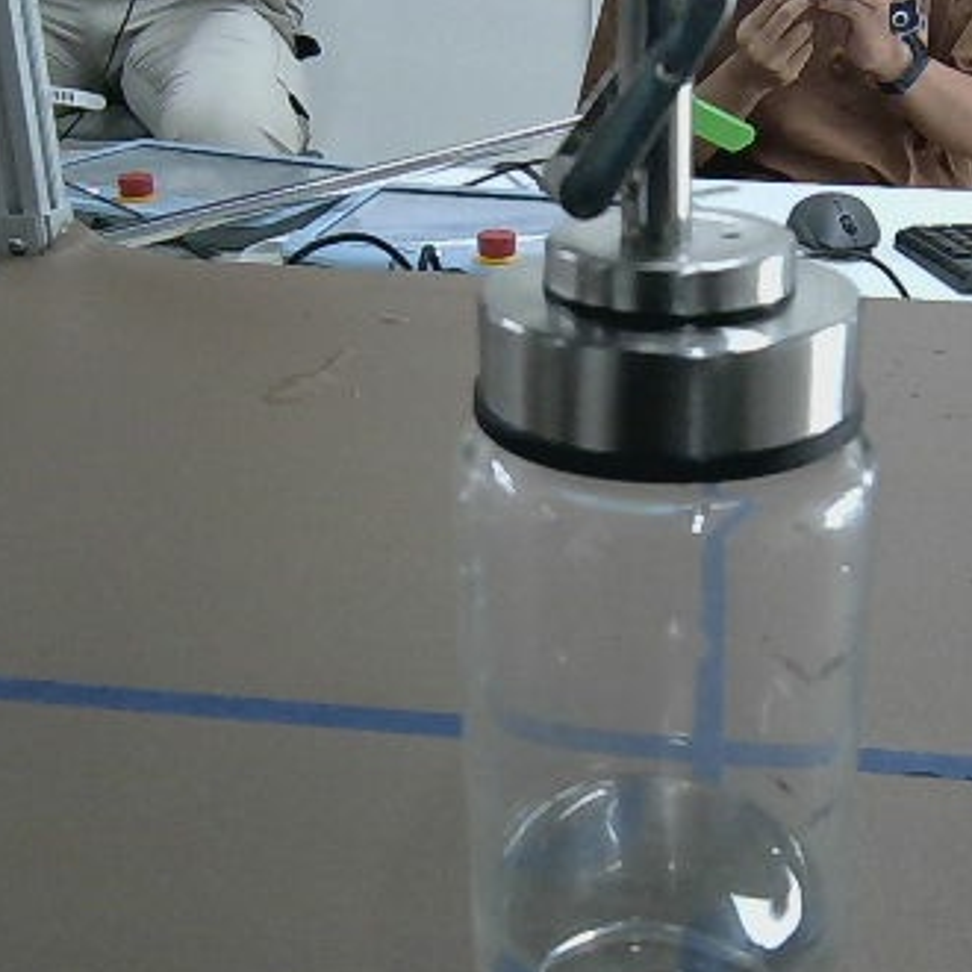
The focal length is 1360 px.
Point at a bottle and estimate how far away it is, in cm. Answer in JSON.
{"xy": [667, 463], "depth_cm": 16.3}
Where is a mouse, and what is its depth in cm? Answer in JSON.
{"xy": [829, 225], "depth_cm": 114.7}
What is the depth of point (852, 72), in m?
1.623
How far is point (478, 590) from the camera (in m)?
0.183
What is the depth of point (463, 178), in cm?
123.7
